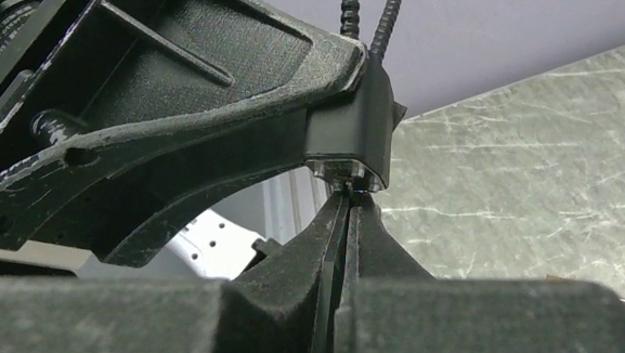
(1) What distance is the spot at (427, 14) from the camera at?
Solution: 57.4 centimeters
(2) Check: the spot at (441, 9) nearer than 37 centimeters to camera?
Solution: no
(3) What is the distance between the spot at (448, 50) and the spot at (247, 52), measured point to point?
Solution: 54.7 centimeters
